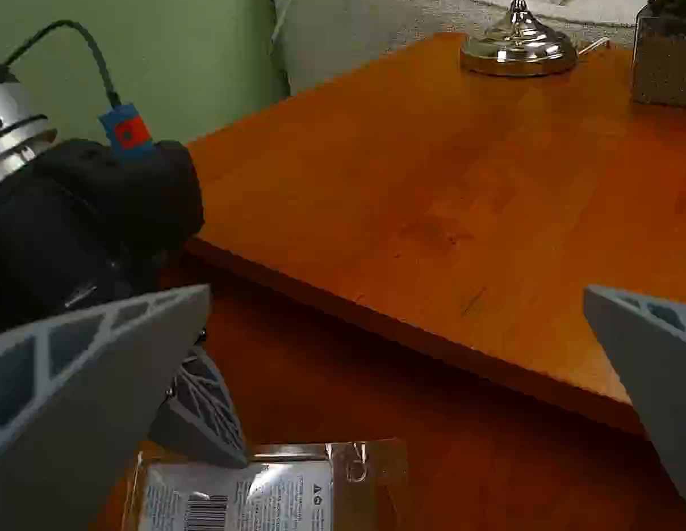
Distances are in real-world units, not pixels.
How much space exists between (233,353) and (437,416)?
163 mm

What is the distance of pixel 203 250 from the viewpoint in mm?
392

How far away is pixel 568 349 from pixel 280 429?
19.8 centimetres

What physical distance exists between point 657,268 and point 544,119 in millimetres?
242

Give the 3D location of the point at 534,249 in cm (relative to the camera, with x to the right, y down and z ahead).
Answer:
(11.6, -0.6, 33.3)

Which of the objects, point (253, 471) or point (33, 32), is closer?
point (253, 471)

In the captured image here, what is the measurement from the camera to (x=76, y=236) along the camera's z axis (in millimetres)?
217

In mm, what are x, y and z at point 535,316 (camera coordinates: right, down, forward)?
(99, 29, 287)

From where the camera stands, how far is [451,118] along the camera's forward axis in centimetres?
52.2

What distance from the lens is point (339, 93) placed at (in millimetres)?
623

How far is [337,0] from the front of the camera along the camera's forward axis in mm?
951

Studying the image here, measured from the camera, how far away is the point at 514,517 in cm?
30.8

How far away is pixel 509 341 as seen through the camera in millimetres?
276

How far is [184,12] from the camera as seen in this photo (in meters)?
0.913

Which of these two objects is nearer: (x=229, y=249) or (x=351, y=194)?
(x=229, y=249)

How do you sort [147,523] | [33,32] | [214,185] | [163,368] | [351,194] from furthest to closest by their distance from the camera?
[33,32] > [214,185] > [351,194] > [147,523] > [163,368]

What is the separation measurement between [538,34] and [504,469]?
51.2 centimetres

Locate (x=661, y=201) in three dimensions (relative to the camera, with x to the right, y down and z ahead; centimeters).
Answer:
(22.0, -3.8, 35.7)

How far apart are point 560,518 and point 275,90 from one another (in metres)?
1.031

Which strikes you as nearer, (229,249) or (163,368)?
(163,368)

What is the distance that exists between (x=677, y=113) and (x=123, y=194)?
0.500 m

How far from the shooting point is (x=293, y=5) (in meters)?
1.020

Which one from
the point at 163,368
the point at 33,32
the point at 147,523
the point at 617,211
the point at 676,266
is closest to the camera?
the point at 163,368
